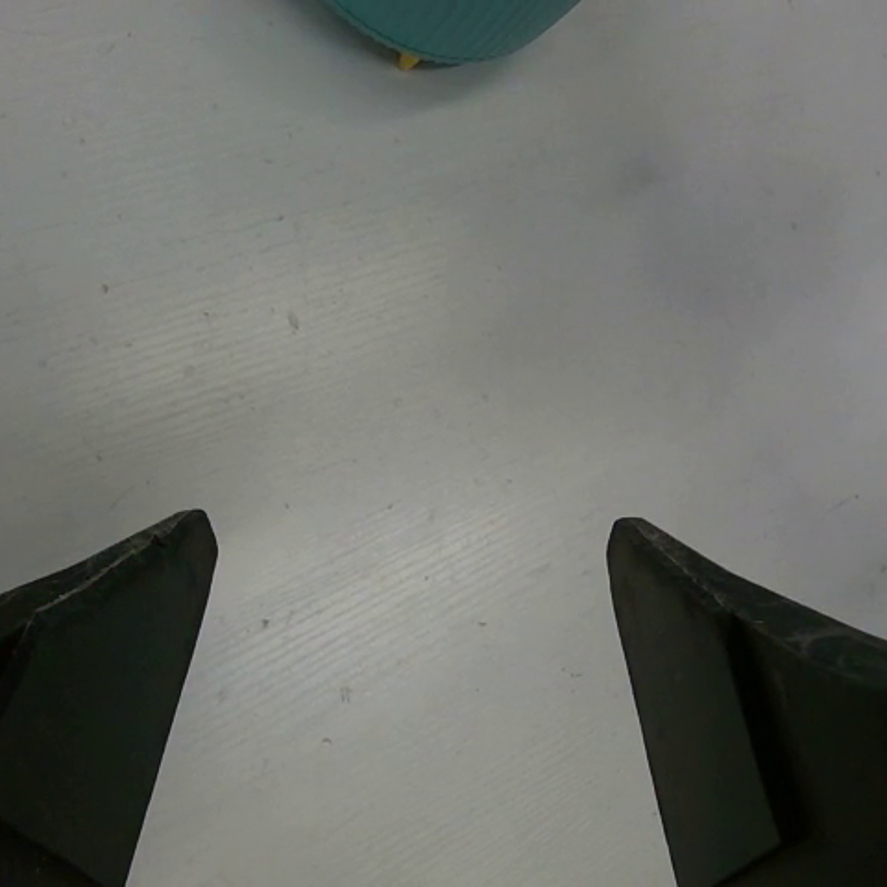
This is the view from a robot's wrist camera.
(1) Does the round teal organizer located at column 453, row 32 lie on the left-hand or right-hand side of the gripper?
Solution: Right, I think.
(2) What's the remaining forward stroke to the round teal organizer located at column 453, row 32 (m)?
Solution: I'd say 0.212 metres.
